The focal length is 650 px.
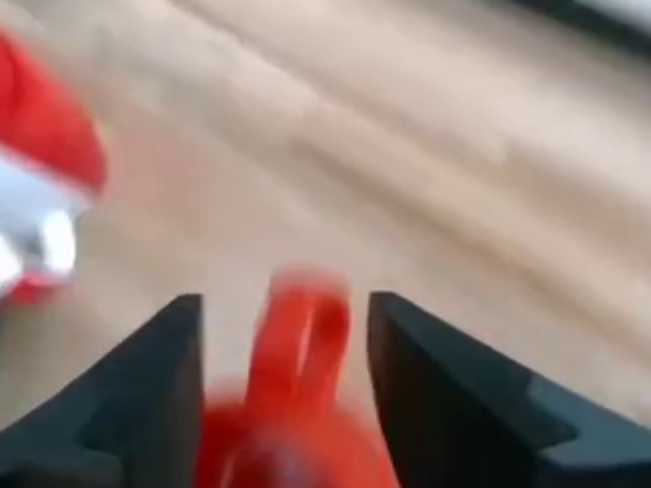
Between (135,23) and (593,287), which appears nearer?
(593,287)

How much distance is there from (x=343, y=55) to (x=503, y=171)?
0.122 m

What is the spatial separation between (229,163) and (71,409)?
364 millimetres

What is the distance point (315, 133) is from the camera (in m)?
0.409

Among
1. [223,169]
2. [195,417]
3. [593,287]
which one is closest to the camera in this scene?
[195,417]

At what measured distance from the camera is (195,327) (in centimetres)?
9.1

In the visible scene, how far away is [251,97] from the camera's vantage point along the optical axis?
421 mm

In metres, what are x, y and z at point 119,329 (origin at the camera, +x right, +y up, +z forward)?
(-0.138, -0.057, 0.423)

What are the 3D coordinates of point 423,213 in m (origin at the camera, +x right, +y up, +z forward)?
(0.056, 0.019, 0.390)

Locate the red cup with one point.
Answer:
(293,447)

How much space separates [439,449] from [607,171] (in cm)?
32.7

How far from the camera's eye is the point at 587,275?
14.48 inches

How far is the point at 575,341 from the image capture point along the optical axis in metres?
0.365

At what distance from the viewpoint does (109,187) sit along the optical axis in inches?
17.17

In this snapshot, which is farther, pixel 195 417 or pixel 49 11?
pixel 49 11

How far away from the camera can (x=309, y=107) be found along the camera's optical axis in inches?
16.22

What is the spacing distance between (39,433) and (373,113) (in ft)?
1.190

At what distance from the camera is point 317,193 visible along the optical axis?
404 mm
